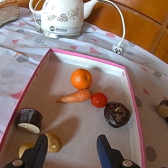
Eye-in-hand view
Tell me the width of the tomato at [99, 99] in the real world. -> 2.9 cm
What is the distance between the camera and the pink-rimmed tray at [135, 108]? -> 21.4 cm
